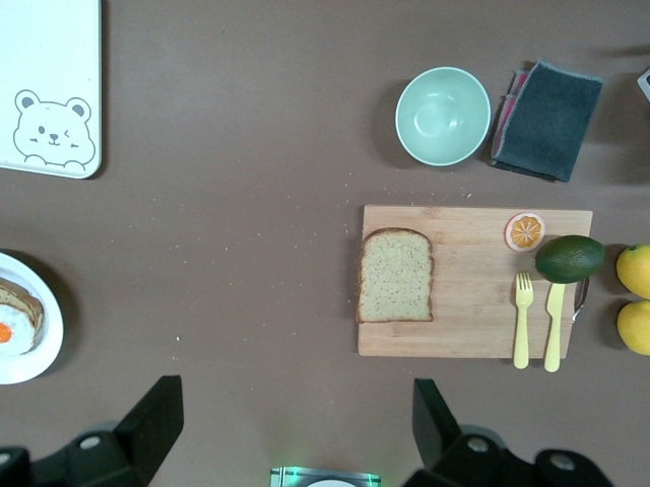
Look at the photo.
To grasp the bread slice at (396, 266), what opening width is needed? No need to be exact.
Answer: A grasp on the bread slice at (396, 266) requires a jaw opening of about 105 mm.
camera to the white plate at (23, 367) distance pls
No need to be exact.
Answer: From the look of it, the white plate at (23, 367) is 625 mm from the camera.
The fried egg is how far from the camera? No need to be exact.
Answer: From the lens, the fried egg is about 595 mm away.
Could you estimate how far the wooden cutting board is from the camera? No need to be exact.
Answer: From the viewpoint of this photo, the wooden cutting board is 591 mm away.
